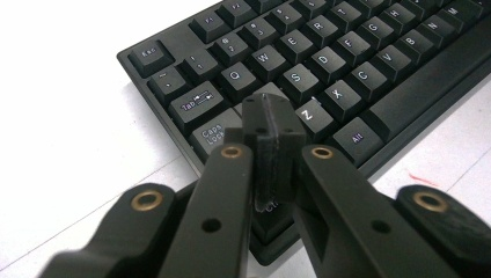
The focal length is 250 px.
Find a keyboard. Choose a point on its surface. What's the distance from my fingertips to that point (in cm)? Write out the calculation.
Where the fingertips would meet: at (256, 128), depth ≈ 10.8 cm
Keyboard: at (372, 63), depth ≈ 12.9 cm
Ahead = object depth - fingertip depth = 12.9 - 10.8 = 2.1 cm
Right of the fingertips ≈ 6.1 cm
Down from the fingertips ≈ -3.5 cm
Total distance = √(ahead² + right² + down²) = √(2.1² + 6.1² + (-3.5)²) = 7.3 cm
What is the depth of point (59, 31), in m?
0.164
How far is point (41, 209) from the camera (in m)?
0.115
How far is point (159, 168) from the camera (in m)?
0.124
